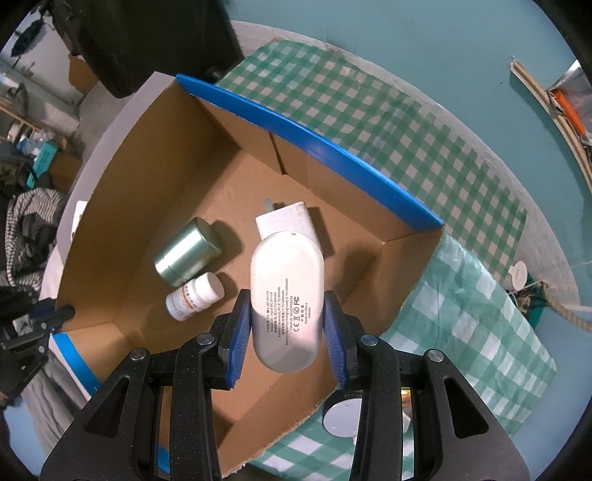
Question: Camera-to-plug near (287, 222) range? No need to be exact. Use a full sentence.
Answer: In camera coordinates, the plug near (287, 222) has a depth of 199 millimetres.

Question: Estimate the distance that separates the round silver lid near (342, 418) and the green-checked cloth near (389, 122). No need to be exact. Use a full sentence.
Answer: As the crow flies, the round silver lid near (342, 418) to the green-checked cloth near (389, 122) is 678 millimetres.

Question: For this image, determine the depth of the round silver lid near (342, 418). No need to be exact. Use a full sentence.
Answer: The z-distance from the camera to the round silver lid near (342, 418) is 172 millimetres.

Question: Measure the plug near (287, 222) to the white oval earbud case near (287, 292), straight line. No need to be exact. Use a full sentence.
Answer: The actual distance between the plug near (287, 222) and the white oval earbud case near (287, 292) is close to 104 millimetres.

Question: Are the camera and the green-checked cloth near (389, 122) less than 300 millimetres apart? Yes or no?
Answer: no

